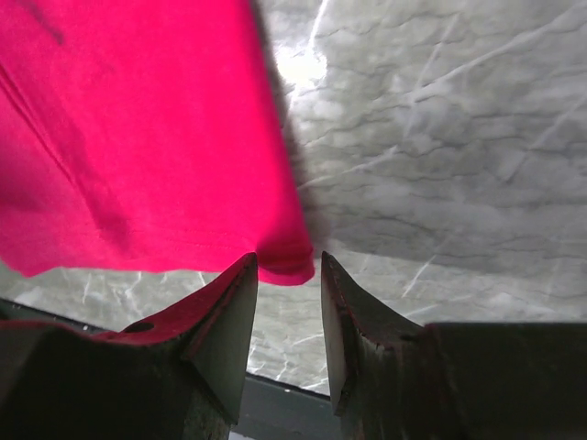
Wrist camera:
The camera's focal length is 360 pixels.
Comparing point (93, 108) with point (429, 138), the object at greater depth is point (93, 108).
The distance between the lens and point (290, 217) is 0.149 m.
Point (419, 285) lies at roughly 0.159 m from the camera.
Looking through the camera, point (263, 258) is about 0.165 m away.
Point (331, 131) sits 0.126 m from the camera.
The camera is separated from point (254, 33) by 0.112 m.
